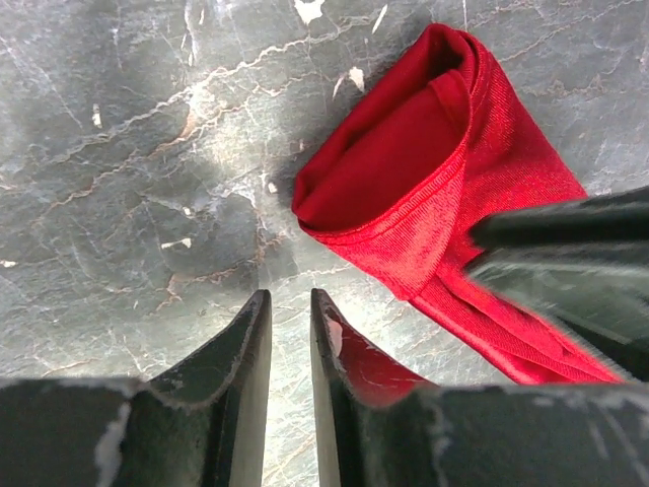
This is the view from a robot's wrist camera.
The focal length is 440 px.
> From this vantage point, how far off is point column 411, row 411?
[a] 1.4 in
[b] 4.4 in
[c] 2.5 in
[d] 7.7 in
[a] 1.4 in
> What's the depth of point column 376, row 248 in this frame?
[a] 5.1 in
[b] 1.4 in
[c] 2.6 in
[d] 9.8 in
[a] 5.1 in
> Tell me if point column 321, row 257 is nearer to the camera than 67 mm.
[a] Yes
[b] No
[b] No
